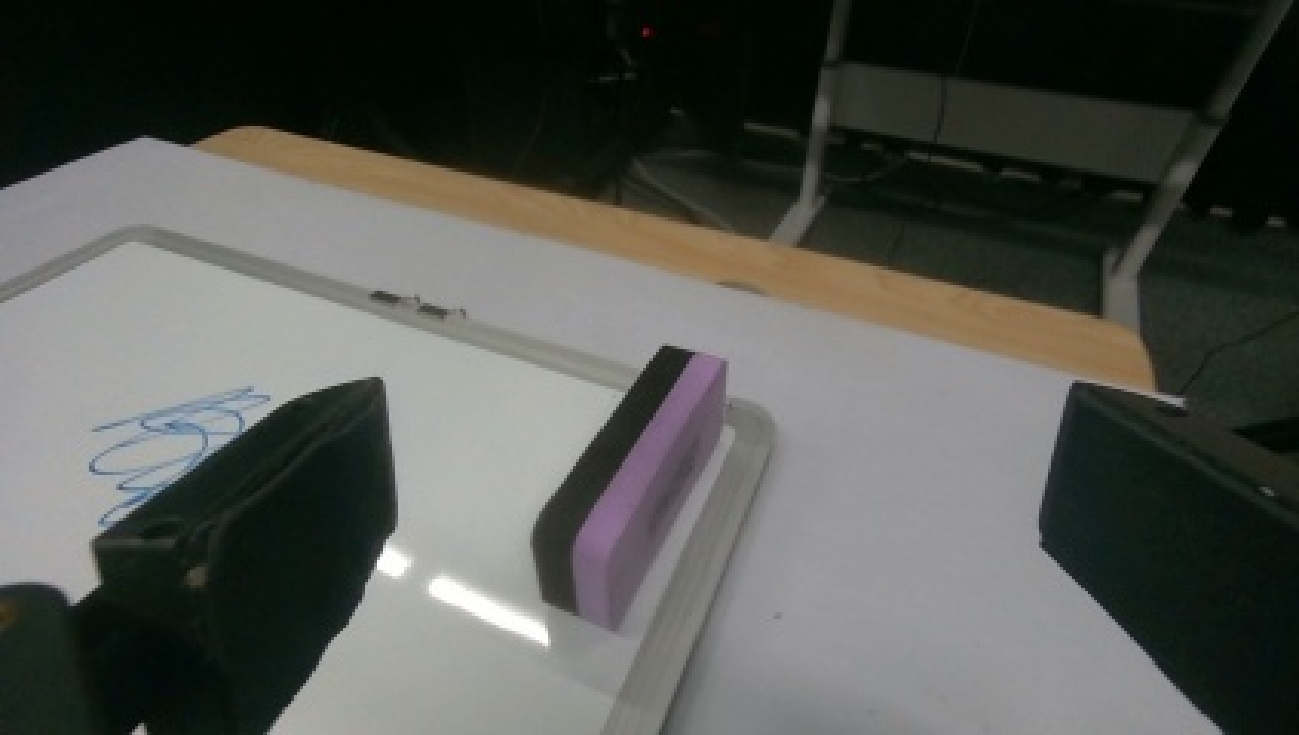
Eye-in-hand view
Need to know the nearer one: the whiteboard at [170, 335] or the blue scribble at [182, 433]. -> The blue scribble
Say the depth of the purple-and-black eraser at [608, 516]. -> Around 21.3 cm
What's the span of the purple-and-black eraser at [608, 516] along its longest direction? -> Around 11.2 cm
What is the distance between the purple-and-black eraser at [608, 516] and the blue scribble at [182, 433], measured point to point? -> Around 22.4 cm
